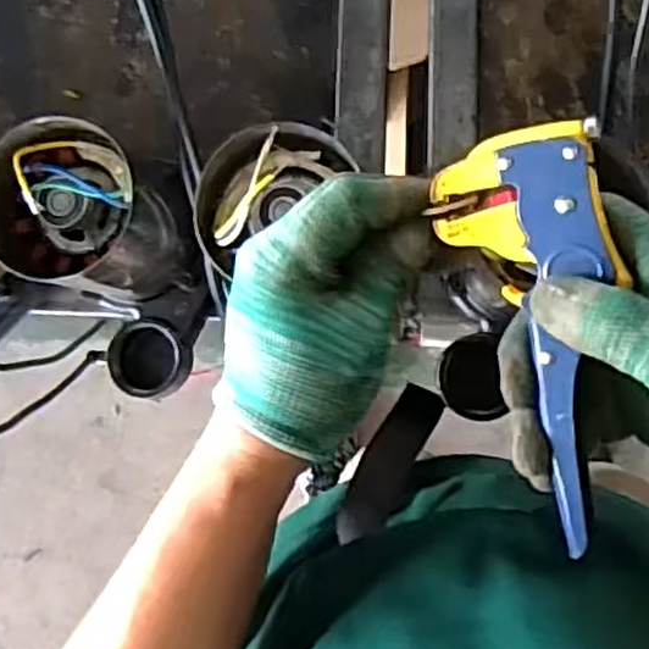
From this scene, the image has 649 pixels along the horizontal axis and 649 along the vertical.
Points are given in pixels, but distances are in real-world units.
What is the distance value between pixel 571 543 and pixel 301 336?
136 millimetres

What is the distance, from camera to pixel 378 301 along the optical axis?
363mm

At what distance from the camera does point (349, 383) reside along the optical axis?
1.197 feet

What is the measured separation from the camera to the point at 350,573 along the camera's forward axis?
0.397 meters

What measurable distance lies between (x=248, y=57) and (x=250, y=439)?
36.4 cm

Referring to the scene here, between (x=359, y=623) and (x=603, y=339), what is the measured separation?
156mm

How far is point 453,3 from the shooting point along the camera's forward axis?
59.8 centimetres

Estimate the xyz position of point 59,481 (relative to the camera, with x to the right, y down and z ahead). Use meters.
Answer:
(-0.469, 0.272, 1.481)

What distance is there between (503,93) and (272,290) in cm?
32.4

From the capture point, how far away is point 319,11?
2.010 ft

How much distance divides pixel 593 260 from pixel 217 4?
0.421 metres

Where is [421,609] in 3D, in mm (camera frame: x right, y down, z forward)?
(39, 114, 350)

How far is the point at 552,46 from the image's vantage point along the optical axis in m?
0.597

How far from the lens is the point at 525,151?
0.332 metres

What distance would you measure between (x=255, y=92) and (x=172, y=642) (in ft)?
1.327

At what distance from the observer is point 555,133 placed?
33.0cm

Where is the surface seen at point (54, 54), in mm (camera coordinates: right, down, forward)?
(-217, -217, 642)

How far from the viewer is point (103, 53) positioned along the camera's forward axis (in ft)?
2.140
